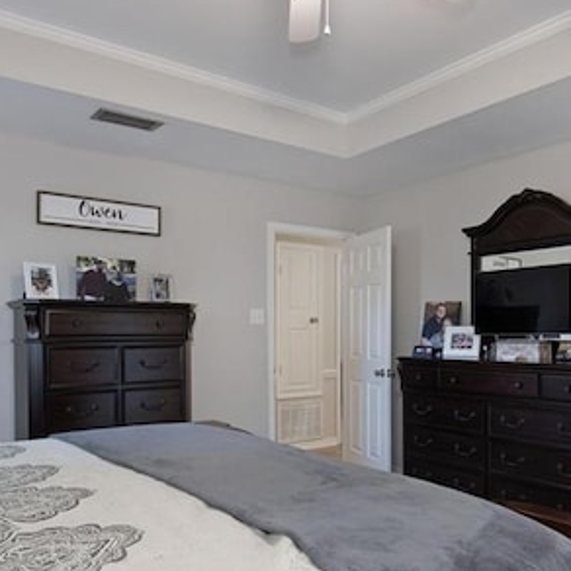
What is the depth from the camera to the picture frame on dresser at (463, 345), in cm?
403.5
